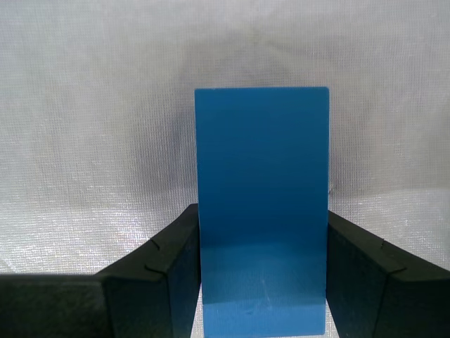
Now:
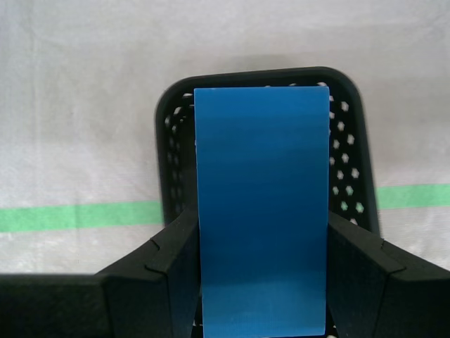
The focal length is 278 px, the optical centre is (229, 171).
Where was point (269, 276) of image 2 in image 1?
moved
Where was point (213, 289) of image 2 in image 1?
moved
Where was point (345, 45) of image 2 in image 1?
out of view
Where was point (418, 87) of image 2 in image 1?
out of view
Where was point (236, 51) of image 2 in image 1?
out of view
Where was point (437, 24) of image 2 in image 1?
out of view
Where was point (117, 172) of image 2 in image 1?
hidden
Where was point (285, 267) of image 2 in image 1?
moved
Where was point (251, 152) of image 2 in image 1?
moved
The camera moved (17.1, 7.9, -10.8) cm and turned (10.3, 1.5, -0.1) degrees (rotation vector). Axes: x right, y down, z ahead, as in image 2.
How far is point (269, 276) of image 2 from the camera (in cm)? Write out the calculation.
Match in image 1: it moved, so can't triangulate
Estimated depth ≈ 8.4 cm
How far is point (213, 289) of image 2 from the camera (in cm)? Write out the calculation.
Match in image 1: it moved, so can't triangulate
Estimated depth ≈ 8.4 cm
